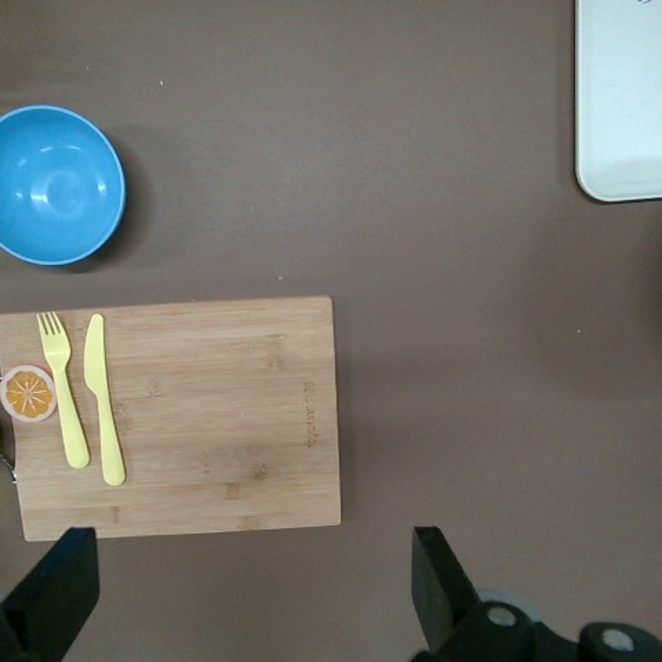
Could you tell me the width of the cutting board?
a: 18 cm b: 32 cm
b
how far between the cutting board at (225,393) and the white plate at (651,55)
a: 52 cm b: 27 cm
a
